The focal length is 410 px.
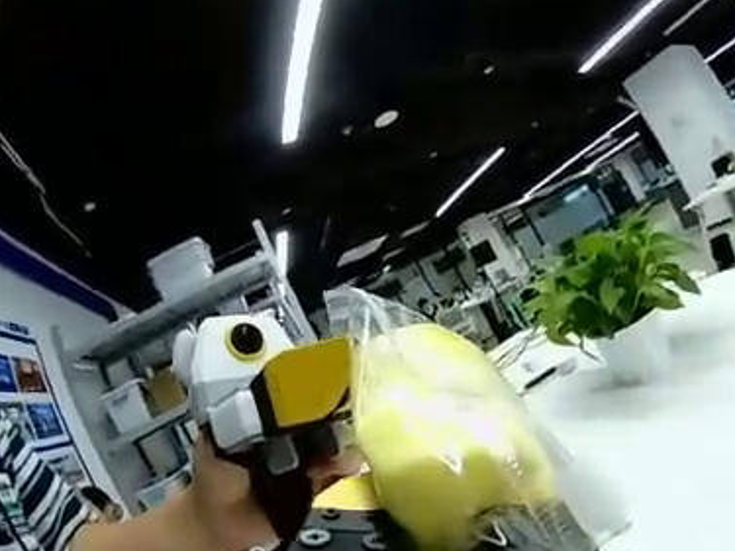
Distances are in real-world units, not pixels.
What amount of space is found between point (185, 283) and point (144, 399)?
29.16 inches

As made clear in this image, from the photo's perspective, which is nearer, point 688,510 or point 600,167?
point 688,510

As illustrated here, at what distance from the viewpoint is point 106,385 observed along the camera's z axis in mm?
2515

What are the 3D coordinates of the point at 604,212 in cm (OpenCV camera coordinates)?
(282.7, -78.4, 435.2)

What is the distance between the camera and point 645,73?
387.2 cm

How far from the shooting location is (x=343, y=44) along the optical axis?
7.739ft

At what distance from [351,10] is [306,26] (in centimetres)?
36.5

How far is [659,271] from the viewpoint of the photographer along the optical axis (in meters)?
0.629

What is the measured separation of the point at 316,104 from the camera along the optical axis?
9.422ft

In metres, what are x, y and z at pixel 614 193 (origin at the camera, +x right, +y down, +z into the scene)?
(3.091, -1.082, 4.496)

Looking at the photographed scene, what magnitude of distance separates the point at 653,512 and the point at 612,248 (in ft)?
1.553

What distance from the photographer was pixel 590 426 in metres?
0.640

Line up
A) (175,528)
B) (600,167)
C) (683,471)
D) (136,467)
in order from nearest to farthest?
1. (175,528)
2. (683,471)
3. (136,467)
4. (600,167)

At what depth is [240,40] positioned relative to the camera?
2.028 metres

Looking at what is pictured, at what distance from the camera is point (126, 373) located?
326.1 cm

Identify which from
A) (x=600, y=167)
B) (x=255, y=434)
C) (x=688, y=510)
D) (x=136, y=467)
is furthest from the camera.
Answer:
(x=600, y=167)

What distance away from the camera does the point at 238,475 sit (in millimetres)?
214

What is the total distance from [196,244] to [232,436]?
8.385 feet

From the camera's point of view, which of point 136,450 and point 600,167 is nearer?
point 136,450

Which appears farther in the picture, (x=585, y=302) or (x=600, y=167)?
(x=600, y=167)

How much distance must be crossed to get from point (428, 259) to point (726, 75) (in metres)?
4.928

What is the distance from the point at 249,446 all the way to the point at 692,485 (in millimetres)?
480

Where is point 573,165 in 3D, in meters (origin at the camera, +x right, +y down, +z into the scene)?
(2.590, -1.442, 4.692)
